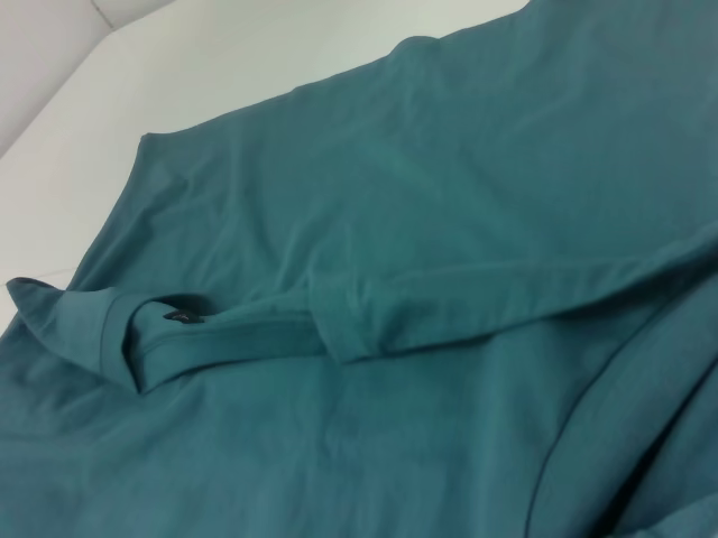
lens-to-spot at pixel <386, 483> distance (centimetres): 29
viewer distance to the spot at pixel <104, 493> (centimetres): 37
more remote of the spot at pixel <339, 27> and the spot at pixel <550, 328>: spot at pixel <339, 27>
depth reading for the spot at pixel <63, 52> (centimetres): 109
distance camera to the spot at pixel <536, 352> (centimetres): 29
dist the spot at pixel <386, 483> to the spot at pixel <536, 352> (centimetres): 8
